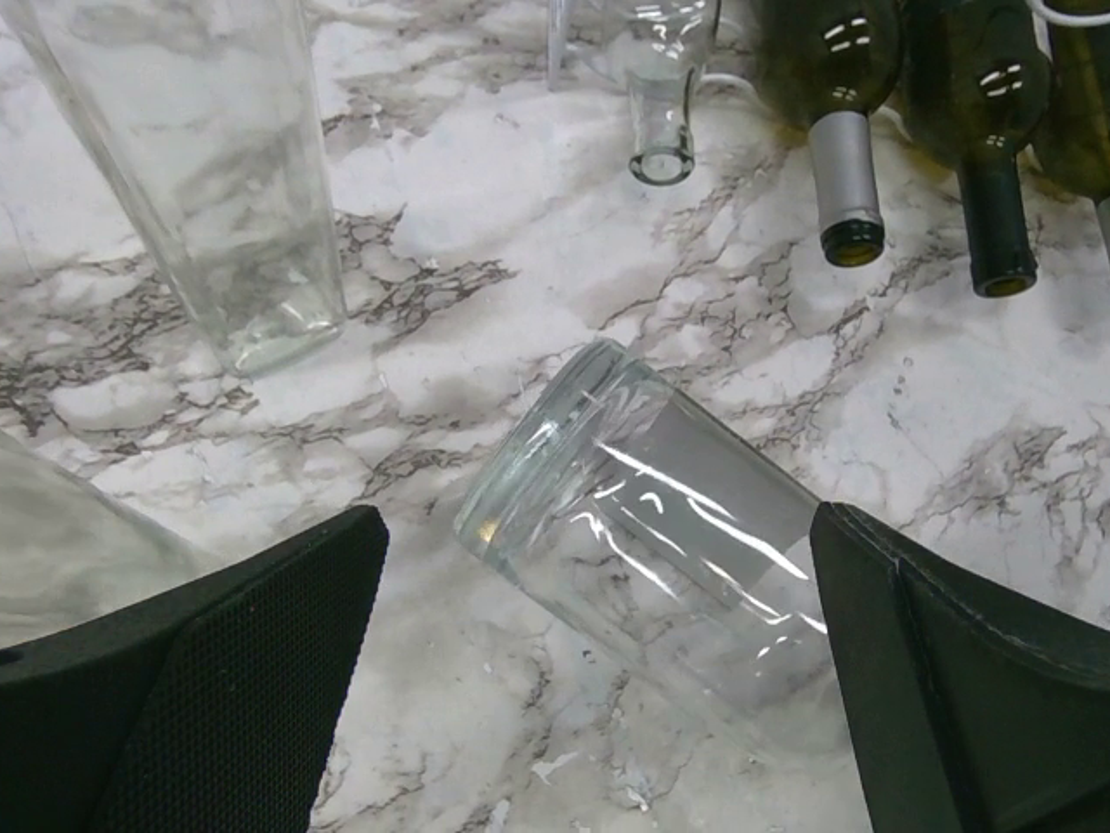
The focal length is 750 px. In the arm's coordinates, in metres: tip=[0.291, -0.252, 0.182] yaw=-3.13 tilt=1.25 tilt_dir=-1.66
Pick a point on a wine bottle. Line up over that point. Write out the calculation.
Wine bottle: at (975, 73)
Where the gripper would land: (491, 615)
Gap right in the picture ~ 0.220 m
Gap up in the picture ~ 0.266 m
Picture right, in the arm's axes = (cos(yaw), sin(yaw)) = (cos(-3.13), sin(-3.13)) = (-1.000, -0.012)
Picture up, in the arm's axes = (-sin(yaw), cos(yaw)) = (0.012, -1.000)
Move = gap right * picture right + gap up * picture up = 0.220 * (-1.000, -0.012) + 0.266 * (0.012, -1.000) = (-0.217, -0.269) m
Goal = tip + move = (0.291, -0.252) + (-0.217, -0.269) = (0.074, -0.521) m
Distance to move = sqrt((-0.217)**2 + (-0.269)**2) = 0.346 m
Lined up already (within 0.02 m)? 0.346 >= 0.02, so no
